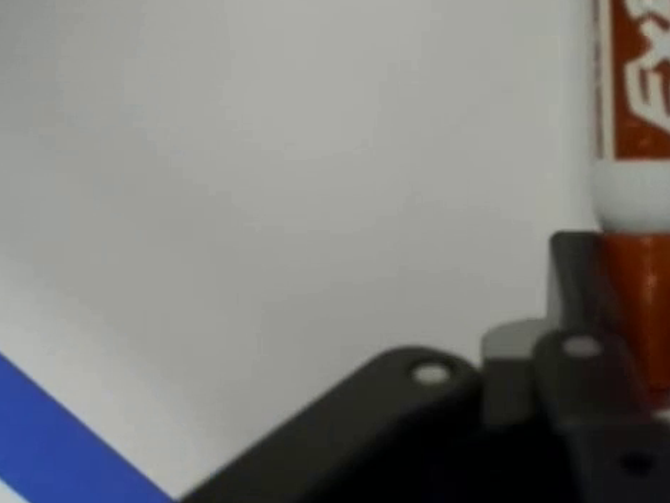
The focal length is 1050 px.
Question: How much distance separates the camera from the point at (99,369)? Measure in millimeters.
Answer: 220

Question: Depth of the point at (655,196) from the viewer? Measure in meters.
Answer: 0.151

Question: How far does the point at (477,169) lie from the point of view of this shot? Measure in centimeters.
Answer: 19.2

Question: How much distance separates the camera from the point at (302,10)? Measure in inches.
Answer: 7.4

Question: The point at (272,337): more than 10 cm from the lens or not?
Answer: yes

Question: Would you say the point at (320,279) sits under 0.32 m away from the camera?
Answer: yes

